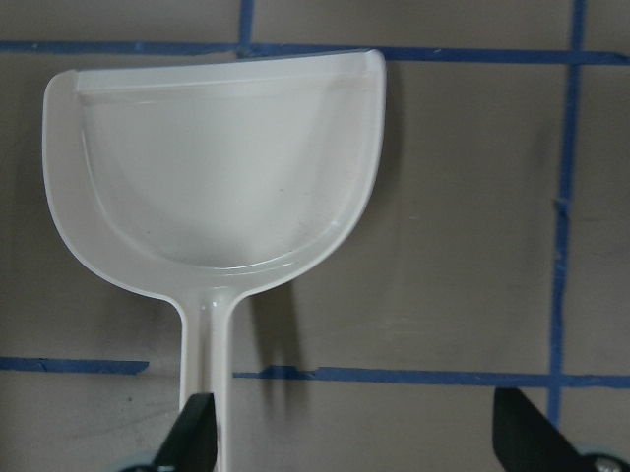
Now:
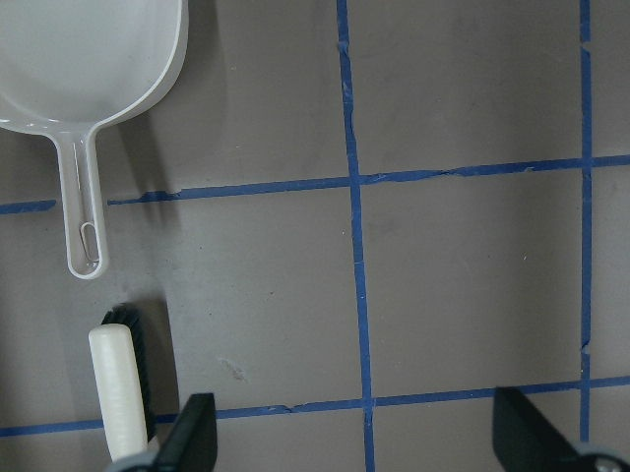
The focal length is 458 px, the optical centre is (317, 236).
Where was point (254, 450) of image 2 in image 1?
out of view
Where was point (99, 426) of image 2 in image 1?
out of view
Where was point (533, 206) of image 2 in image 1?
out of view
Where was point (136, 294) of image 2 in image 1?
out of view
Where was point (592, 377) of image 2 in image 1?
out of view
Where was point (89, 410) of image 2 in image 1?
out of view
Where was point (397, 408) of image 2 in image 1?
out of view
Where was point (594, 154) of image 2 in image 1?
out of view
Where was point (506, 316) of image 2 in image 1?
out of view
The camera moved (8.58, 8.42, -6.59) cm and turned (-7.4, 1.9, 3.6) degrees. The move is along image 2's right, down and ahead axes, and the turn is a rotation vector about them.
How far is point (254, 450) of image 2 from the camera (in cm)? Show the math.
Match in image 1: out of view, so can't triangulate
Estimated depth ≈ 49.9 cm
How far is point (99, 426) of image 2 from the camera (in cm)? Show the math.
Match in image 1: out of view, so can't triangulate
Estimated depth ≈ 49.3 cm
